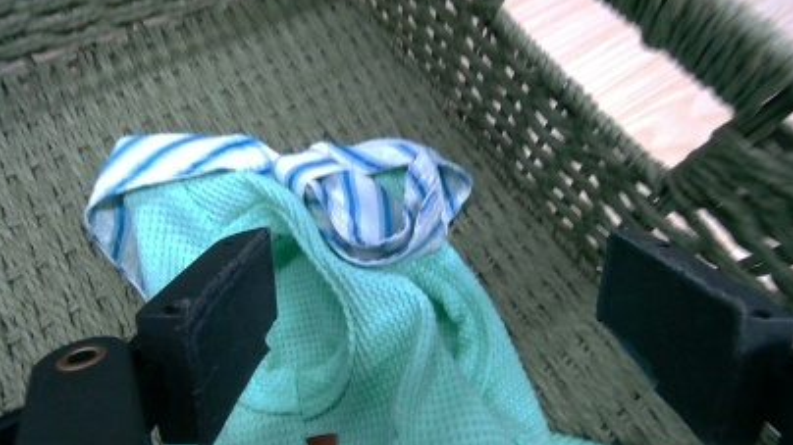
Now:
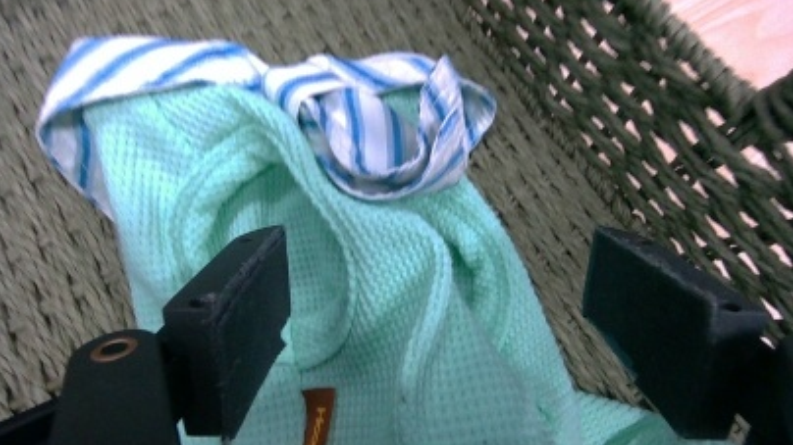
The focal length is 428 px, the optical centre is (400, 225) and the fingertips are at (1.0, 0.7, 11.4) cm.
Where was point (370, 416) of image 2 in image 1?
out of view
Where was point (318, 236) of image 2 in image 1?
[321, 297]
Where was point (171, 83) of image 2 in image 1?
[199, 171]
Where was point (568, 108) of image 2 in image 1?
[533, 181]
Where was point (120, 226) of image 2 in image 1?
[149, 292]
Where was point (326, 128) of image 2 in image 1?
[328, 206]
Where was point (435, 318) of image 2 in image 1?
[421, 364]
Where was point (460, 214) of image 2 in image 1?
[443, 275]
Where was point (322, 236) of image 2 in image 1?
[324, 297]
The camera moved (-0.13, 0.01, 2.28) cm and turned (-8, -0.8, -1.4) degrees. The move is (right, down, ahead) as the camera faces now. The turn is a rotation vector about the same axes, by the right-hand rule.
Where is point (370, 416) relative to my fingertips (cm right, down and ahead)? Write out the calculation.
Match in image 1: out of view, so can't triangulate
Estimated depth ≈ 12.2 cm
Right of the camera = (x - centre x) · depth / focal length = (370 - 400) · 12.2 / 428 = -0.9 cm
Down from the camera = (y - centre y) · depth / focal length = (416 - 225) · 12.2 / 428 = 5.4 cm
From the fingertips = (right, down, depth) - fingertips = (-0.9, 5.4, 12.2) - (1.0, 0.7, 11.4) = (-1.9, 4.7, 0.8) cm
Is that point where the fingertips would close? no
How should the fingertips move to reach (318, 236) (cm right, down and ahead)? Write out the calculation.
Match in image 1: (321, 297)
Lens distortion: small
With the camera's turn undone = (321, 297) rotated by (8, 0.8, 1.4) degrees = (327, 235)
Parallax in x = 327 - 318 = 9 px, too small to triangulate
Estimated depth ≈ 13.3 cm
Right of the camera = (x - centre x) · depth / focal length = (318 - 400) · 13.3 / 428 = -2.5 cm
Down from the camera = (y - centre y) · depth / focal length = (236 - 225) · 13.3 / 428 = 0.3 cm
From the fingertips = (right, down, depth) - fingertips = (-2.5, 0.3, 13.3) - (1.0, 0.7, 11.4) = (-3.5, -0.4, 1.9) cm
Is that point where the fingertips would close? no
